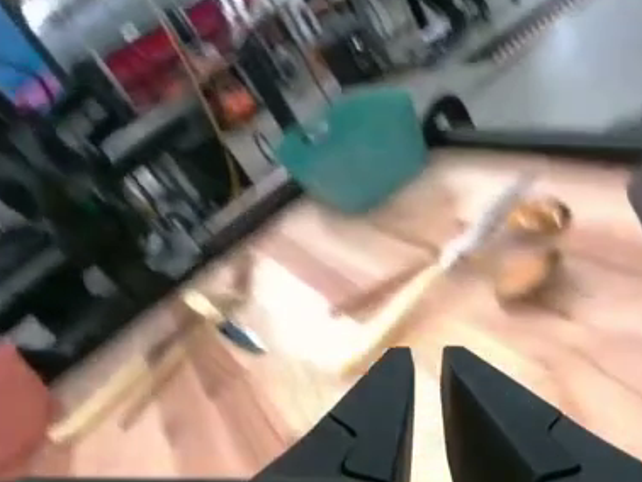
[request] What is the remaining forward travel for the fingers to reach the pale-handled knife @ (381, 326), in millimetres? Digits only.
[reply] 279
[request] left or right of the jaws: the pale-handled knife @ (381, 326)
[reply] left
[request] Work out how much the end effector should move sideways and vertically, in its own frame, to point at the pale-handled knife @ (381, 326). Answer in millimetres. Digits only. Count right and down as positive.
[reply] (-10, 126)
